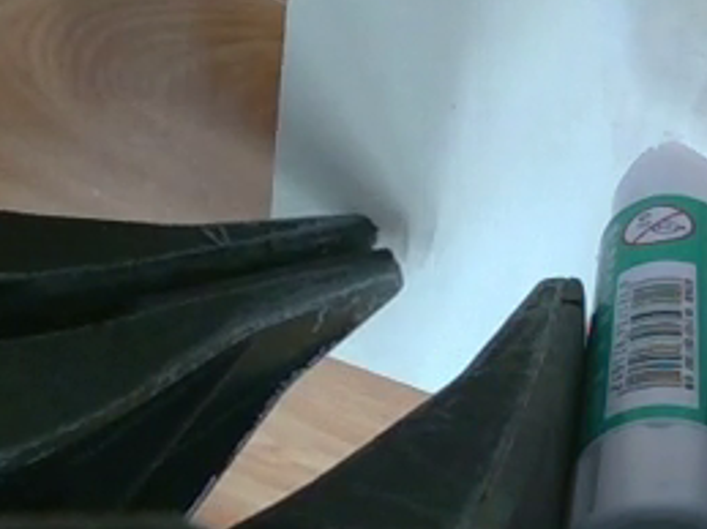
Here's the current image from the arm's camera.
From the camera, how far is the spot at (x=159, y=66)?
23.6 centimeters
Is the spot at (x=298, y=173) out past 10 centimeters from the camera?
yes
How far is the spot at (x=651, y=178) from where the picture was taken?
15.9 centimeters
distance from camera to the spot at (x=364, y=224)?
23.1 centimeters
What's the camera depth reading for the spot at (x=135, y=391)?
17.9 centimeters
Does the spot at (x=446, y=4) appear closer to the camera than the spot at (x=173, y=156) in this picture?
yes
